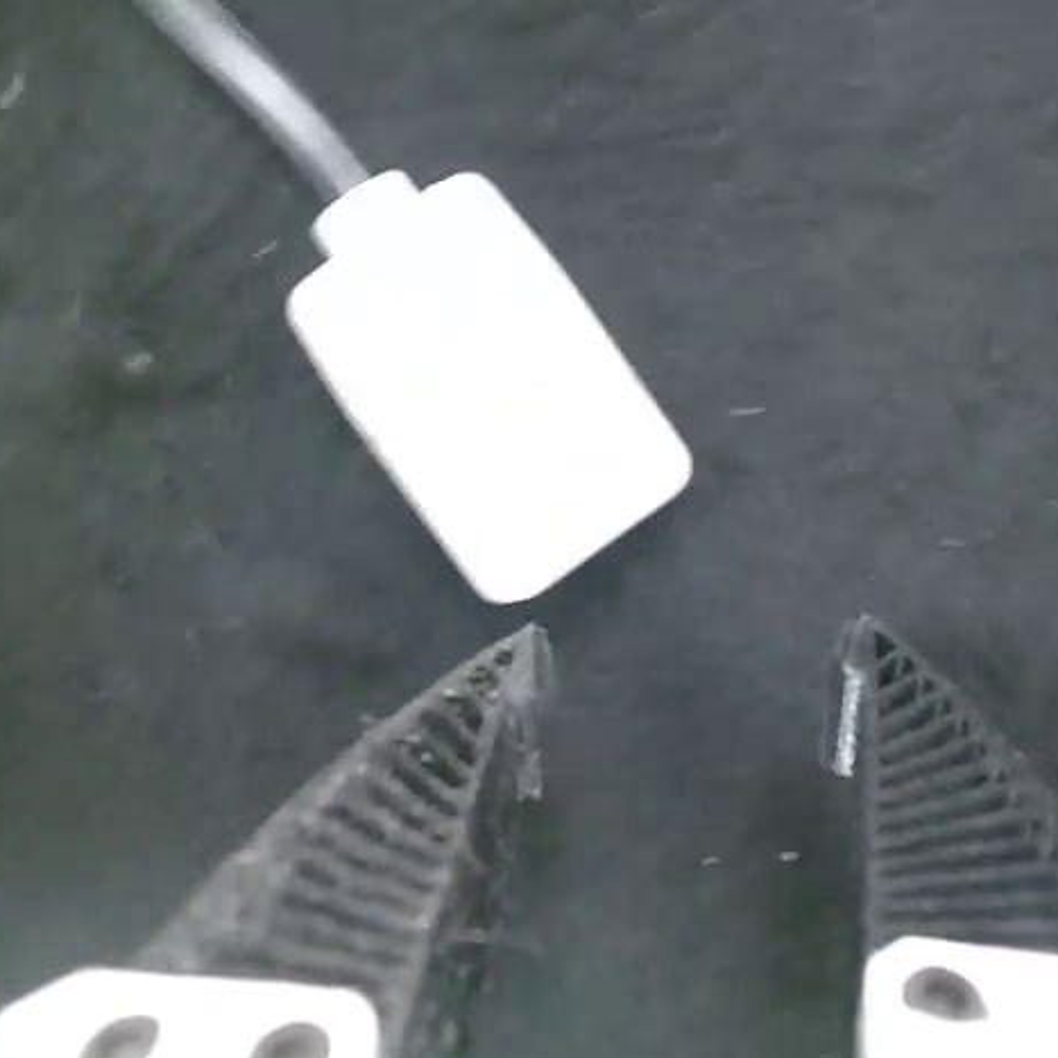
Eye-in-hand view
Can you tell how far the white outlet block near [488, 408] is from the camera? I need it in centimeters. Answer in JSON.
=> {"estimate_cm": 13.0}
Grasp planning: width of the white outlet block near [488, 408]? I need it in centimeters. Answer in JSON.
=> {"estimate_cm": 3.3}
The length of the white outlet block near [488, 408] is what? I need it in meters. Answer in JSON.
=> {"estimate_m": 0.055}
